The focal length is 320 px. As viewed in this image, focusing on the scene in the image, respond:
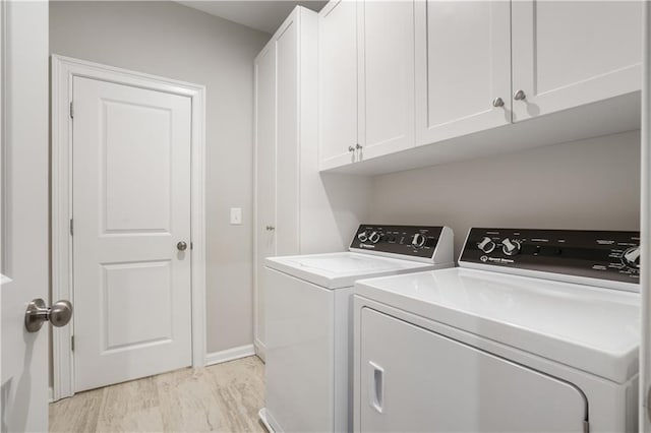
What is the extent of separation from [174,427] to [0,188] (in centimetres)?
165

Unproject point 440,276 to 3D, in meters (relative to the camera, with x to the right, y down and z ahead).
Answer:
(0.43, 0.23, 1.19)

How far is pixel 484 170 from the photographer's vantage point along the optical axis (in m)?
1.49

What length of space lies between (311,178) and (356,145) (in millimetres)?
398

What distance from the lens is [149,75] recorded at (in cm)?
219

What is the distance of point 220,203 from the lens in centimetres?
245

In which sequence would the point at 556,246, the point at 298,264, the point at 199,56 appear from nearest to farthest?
the point at 556,246 < the point at 298,264 < the point at 199,56

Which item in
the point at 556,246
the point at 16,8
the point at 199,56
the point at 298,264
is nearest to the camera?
the point at 16,8

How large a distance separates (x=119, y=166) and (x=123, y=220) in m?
0.36

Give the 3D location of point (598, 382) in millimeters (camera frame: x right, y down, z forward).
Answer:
(459, 280, 537)

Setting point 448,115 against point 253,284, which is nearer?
point 448,115

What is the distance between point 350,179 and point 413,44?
915 millimetres

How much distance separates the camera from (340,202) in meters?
2.03

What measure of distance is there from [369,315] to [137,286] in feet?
6.00

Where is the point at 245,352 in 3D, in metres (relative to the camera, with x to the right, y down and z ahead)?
(-0.63, 1.08, 2.53)

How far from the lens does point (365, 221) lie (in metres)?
2.14

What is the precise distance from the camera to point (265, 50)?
7.71 ft

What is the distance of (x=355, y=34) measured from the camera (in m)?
1.64

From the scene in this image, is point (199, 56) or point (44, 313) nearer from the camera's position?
point (44, 313)

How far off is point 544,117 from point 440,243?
2.27 feet

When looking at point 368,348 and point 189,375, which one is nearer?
point 368,348

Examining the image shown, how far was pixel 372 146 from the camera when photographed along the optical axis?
154 cm

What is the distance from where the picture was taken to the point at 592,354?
54cm
